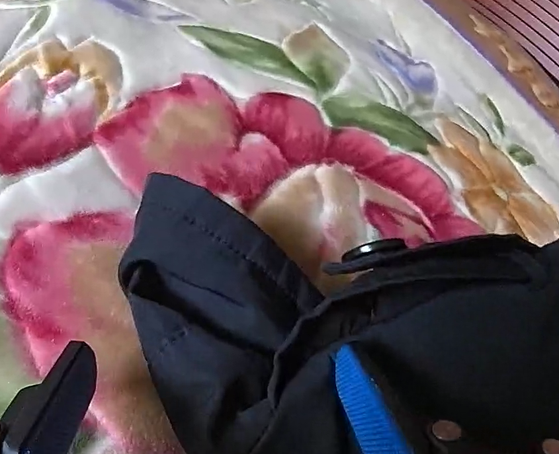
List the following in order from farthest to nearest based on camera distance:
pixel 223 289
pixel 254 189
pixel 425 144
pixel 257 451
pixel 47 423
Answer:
pixel 425 144
pixel 254 189
pixel 223 289
pixel 257 451
pixel 47 423

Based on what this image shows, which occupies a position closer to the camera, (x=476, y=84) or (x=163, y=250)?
(x=163, y=250)

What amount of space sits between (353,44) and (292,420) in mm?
340

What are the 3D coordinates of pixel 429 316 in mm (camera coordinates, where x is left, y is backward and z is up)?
(-52, -133, -30)

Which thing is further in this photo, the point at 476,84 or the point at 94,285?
the point at 476,84

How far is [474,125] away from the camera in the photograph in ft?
1.146

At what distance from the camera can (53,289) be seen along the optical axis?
127 mm

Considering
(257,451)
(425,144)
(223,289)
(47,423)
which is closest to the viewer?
(47,423)

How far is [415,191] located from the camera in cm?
24.0

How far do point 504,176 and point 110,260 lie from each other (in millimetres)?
309

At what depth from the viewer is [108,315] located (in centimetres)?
13.0

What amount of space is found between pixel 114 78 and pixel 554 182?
39.9 centimetres

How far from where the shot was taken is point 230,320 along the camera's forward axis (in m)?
0.127

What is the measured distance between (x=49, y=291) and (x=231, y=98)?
15.8 centimetres

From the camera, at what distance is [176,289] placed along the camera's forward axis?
0.418 ft

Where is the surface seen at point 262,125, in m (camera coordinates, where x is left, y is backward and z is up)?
(0.008, -0.229, 0.058)

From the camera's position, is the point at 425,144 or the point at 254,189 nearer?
the point at 254,189

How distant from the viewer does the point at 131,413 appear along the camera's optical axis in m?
0.112

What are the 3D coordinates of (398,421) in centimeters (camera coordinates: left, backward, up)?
(-2.7, -7.8, -4.1)

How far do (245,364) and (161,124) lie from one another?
13.5 cm

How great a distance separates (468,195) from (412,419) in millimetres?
218

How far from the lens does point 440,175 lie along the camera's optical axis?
26.1 centimetres

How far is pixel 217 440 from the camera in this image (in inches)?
4.18
